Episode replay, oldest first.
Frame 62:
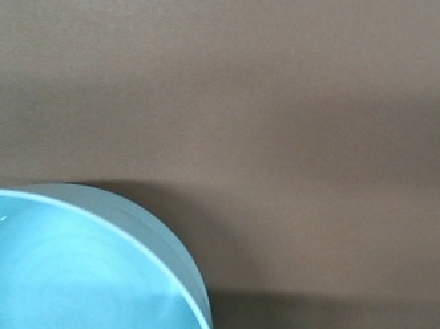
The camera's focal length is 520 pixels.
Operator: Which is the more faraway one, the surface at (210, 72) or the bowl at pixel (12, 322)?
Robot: the bowl at pixel (12, 322)
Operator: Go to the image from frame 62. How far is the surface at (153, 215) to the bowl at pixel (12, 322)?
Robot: 72 mm
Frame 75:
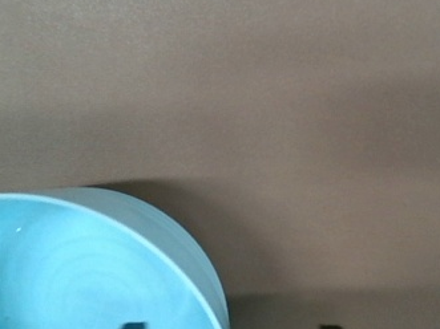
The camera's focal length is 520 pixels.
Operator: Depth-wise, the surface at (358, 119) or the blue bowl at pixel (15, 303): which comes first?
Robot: the surface at (358, 119)
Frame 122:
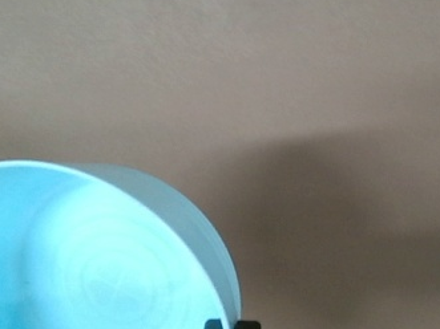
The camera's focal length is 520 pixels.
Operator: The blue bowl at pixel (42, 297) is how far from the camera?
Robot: 205 mm
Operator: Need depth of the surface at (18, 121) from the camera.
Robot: 334 mm
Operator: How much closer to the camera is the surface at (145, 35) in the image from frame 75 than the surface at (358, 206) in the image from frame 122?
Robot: 96 mm
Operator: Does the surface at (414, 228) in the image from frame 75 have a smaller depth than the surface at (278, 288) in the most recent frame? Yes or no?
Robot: yes
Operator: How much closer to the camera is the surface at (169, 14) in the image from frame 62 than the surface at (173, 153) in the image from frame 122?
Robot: 134 mm
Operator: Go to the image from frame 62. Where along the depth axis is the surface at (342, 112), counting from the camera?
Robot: 165 mm
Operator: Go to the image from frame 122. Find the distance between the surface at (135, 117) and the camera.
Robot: 303 mm
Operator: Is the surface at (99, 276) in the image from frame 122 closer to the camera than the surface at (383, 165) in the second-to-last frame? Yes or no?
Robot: no
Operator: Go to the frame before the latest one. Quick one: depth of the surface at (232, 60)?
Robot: 168 mm
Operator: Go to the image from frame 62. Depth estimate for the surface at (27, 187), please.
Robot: 161 mm
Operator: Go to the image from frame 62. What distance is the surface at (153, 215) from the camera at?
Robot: 184 mm
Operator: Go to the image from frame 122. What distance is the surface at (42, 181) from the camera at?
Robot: 186 mm
